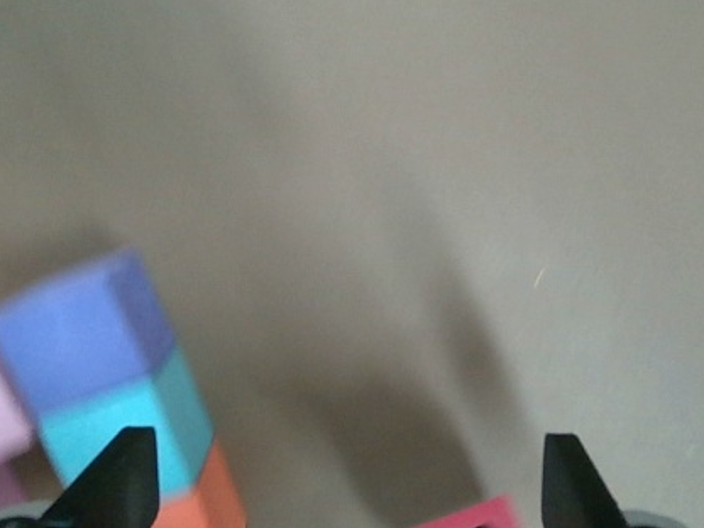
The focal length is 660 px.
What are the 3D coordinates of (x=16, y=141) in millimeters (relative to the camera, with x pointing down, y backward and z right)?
(-67, -365, -183)

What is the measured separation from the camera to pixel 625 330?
398 mm

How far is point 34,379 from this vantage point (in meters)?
0.336

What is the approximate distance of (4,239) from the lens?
0.377 meters

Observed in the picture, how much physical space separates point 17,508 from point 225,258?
19.4 cm

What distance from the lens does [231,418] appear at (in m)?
0.403

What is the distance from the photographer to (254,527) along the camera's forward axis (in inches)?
16.49

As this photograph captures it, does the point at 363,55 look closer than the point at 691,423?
Yes

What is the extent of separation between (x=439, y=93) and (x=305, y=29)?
8.2cm

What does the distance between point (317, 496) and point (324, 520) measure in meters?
0.017

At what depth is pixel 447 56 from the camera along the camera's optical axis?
1.179 ft

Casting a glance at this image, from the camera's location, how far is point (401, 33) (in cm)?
35.6

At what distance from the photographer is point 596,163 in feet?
1.229

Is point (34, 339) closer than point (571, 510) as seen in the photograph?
No

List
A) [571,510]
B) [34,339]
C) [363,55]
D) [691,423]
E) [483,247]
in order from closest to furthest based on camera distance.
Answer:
[571,510] → [34,339] → [363,55] → [483,247] → [691,423]

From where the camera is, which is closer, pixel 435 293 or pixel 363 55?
pixel 363 55

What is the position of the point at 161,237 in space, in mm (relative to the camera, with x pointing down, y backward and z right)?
(-15, -378, -107)

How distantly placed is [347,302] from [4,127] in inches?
8.34

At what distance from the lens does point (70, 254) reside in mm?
380

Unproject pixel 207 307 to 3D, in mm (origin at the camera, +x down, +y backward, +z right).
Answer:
(24, -388, -83)

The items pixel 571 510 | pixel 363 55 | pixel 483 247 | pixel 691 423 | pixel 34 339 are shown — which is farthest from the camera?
pixel 691 423

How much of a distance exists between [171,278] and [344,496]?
0.171 meters

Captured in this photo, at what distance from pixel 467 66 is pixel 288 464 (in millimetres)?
260
